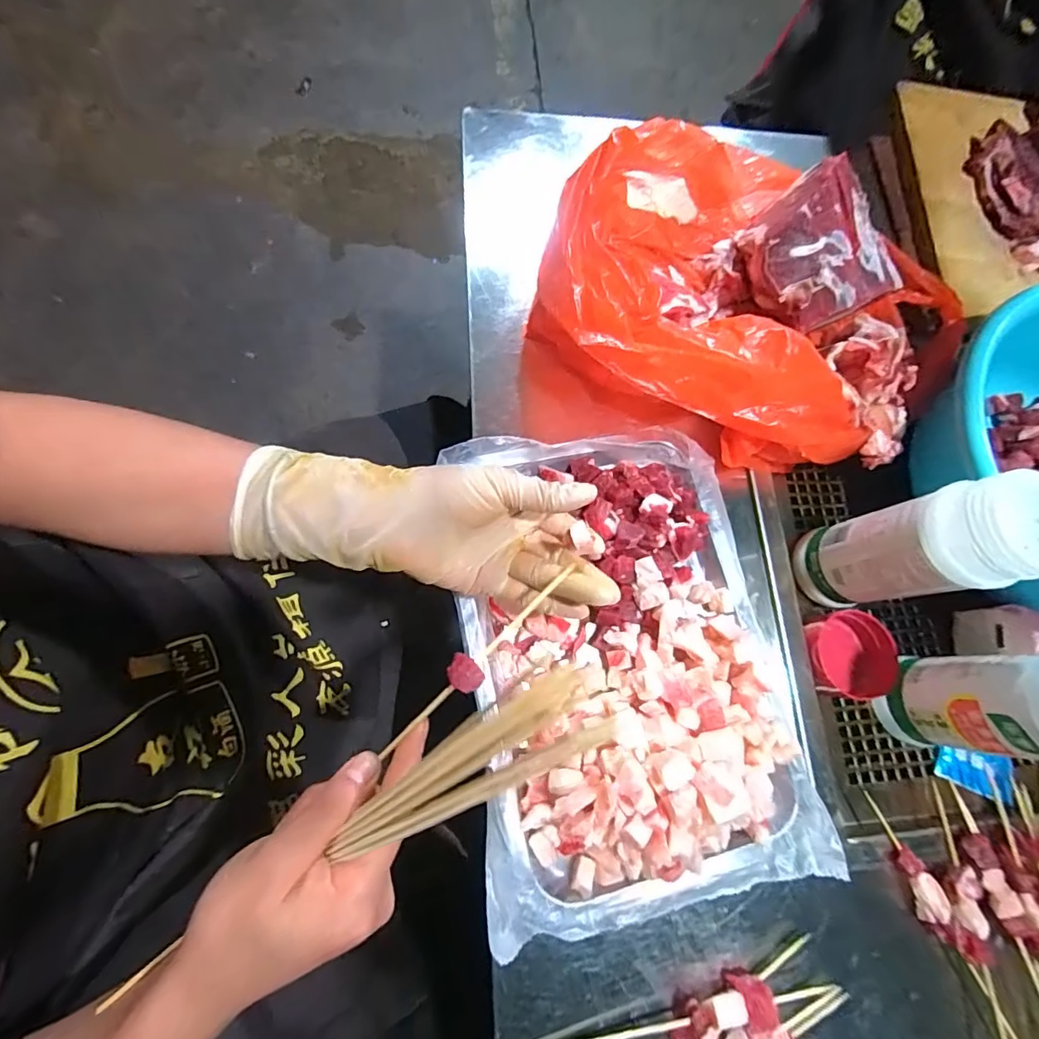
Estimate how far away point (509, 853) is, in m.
0.310
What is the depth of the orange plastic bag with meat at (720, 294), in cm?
38.9
